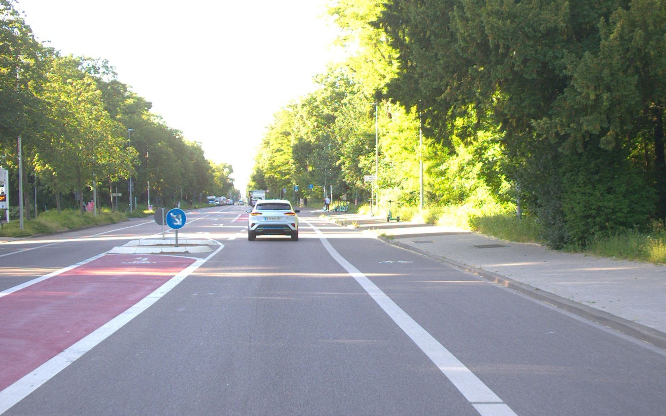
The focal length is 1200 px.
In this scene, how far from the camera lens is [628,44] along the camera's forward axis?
75.2 ft

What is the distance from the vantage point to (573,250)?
2765 cm

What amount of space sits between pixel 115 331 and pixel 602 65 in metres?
13.1

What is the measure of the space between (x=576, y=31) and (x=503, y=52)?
163cm

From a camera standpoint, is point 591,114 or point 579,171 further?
point 579,171

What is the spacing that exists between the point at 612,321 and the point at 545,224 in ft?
66.6

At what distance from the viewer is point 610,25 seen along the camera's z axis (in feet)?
77.4

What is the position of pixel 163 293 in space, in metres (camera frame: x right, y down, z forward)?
(-2.68, 1.33, 18.90)

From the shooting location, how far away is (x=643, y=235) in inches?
970

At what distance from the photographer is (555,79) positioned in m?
26.3

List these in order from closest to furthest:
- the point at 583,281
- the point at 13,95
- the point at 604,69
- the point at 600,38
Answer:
the point at 583,281 → the point at 604,69 → the point at 600,38 → the point at 13,95

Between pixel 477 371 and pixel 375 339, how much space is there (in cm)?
240

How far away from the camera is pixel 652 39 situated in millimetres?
23038

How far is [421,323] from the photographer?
14.2 m

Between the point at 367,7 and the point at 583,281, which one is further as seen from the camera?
the point at 367,7

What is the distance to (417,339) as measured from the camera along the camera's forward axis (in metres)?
12.7

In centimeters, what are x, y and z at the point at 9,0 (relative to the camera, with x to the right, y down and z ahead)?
(-1152, -735, 4253)

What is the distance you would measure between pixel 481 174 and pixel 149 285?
2923 cm

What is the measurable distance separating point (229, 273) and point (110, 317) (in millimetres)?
8448

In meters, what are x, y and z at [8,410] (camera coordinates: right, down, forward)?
(-2.29, 1.42, 8.44)

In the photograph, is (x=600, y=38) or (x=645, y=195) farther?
(x=645, y=195)

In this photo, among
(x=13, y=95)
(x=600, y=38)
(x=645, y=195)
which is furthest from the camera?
(x=13, y=95)

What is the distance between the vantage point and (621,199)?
26.6m
